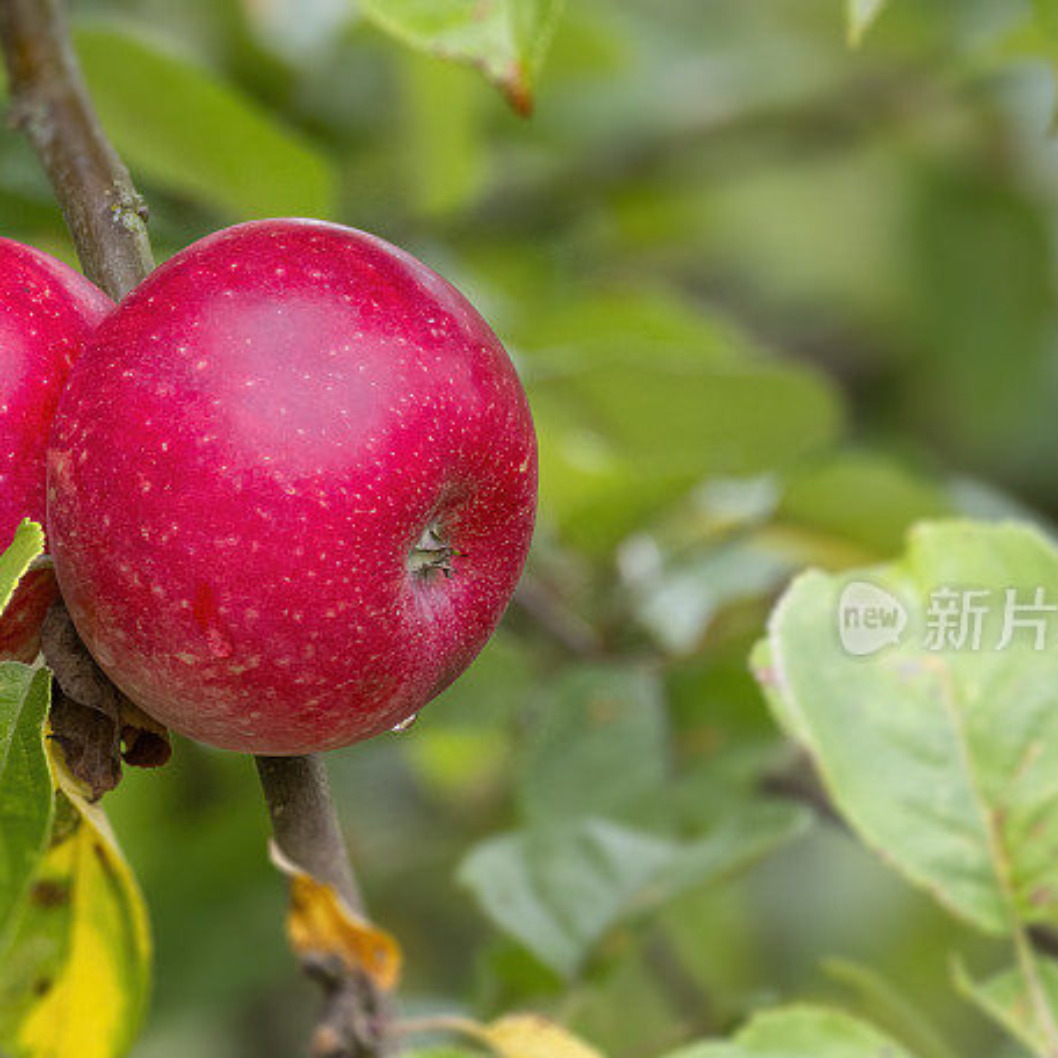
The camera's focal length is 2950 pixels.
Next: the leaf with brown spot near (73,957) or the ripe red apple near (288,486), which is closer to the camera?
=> The ripe red apple
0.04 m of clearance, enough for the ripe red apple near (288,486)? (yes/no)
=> No
